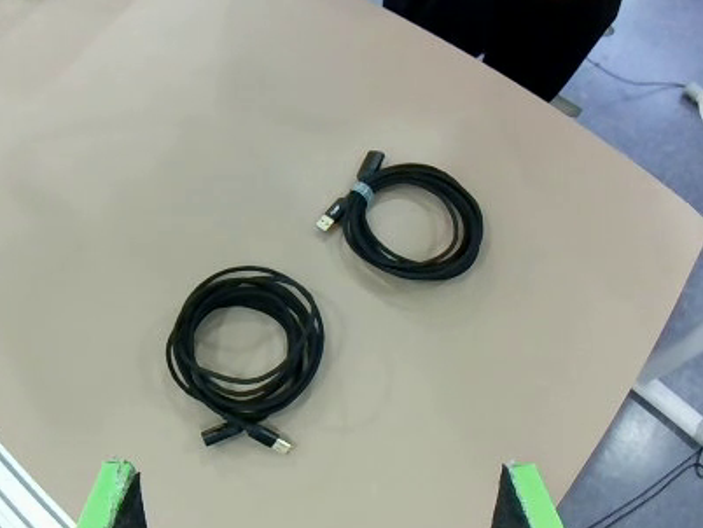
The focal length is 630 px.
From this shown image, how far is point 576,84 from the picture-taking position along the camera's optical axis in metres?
1.834

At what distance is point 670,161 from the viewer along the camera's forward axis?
5.686ft

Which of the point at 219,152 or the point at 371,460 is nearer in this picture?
the point at 371,460

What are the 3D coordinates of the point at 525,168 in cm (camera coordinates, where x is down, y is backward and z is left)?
(-9.5, -60.5, -17.2)

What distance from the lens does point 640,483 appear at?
1.341 m

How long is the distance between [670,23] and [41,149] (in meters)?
2.173

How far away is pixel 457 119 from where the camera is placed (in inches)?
24.57

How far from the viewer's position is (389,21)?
678 mm

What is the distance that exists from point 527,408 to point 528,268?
12.8 cm

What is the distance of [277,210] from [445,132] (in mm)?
186

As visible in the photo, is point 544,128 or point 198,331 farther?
point 544,128

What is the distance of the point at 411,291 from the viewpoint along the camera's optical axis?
54.7 centimetres

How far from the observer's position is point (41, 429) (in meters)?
0.482

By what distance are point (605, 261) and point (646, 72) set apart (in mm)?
1627

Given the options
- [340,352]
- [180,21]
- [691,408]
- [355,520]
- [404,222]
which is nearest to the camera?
[355,520]

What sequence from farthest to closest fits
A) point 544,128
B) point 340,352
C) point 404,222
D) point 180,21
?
point 180,21 > point 544,128 > point 404,222 > point 340,352

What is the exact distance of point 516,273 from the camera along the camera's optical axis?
55.8 centimetres

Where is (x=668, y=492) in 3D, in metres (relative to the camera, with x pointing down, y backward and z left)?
(0.533, -1.334, -0.783)

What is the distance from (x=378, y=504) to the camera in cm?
47.2

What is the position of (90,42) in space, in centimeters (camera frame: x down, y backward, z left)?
(-26.2, -66.0, 29.7)

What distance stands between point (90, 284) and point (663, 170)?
1.688 metres

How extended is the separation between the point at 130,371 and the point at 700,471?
1.421 meters

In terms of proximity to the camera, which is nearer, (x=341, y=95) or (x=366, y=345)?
(x=366, y=345)
